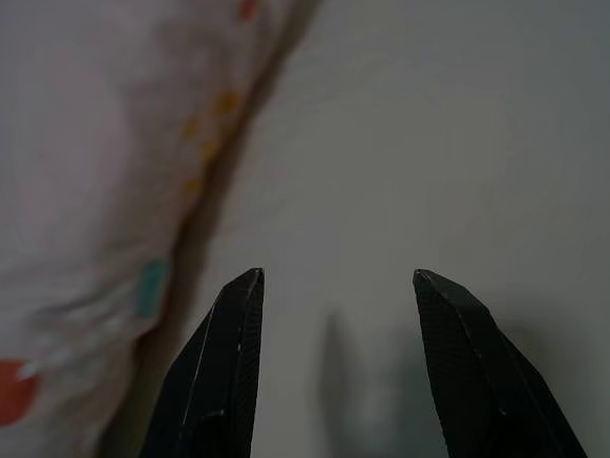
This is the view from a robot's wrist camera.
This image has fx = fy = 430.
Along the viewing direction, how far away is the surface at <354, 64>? The surface at <354, 64> has a depth from the camera of 301 mm.
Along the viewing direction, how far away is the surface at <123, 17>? The surface at <123, 17> has a depth from the camera of 204 mm.
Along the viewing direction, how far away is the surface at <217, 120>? The surface at <217, 120> has a depth from the camera of 263 mm.
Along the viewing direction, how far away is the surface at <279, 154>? The surface at <279, 154> has a depth from the camera of 292 mm.
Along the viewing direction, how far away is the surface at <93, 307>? The surface at <93, 307> has a depth from the camera of 193 mm.
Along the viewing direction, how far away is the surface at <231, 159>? The surface at <231, 159> has a depth from the camera of 313 mm.
